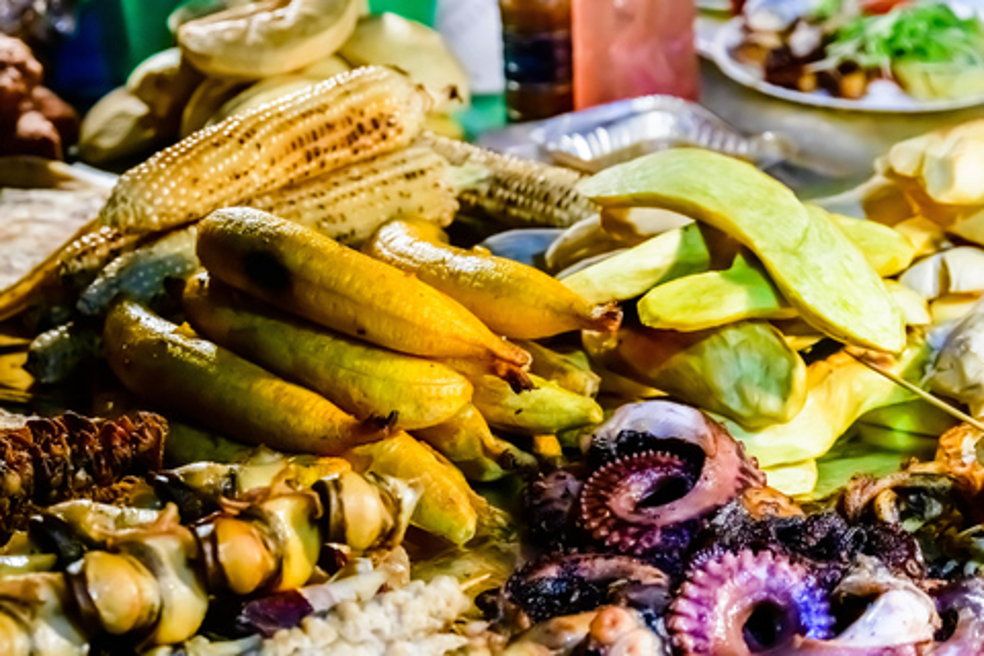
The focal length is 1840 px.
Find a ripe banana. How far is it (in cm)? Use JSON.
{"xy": [345, 290], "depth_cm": 83.4}
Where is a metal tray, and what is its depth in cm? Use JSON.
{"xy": [632, 134], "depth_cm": 131.7}
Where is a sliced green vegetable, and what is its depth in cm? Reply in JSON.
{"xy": [767, 234], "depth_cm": 87.2}
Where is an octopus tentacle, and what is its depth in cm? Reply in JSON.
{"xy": [685, 445], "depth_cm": 81.2}
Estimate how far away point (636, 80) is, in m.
1.450
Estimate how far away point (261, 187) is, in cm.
102.1
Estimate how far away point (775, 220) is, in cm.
87.9
